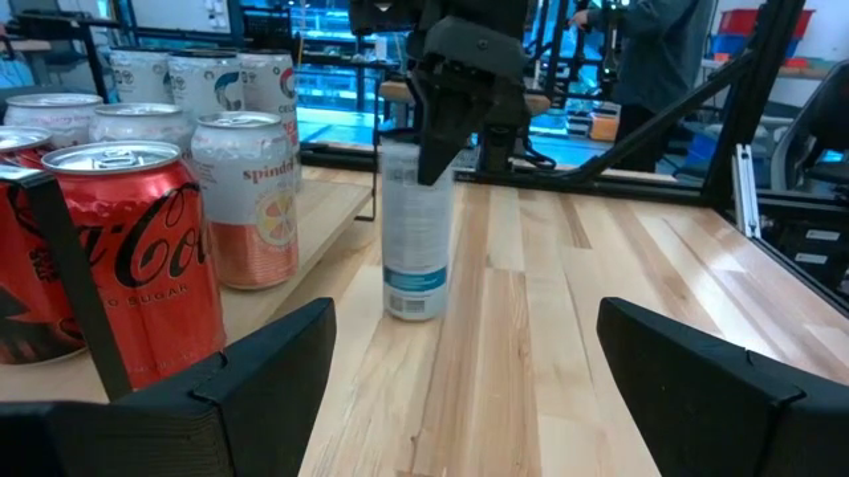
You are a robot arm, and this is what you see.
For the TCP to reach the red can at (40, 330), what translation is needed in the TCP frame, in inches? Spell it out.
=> Nine inches left, three inches down, four inches forward.
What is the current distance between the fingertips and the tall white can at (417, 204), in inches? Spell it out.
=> Nine inches.
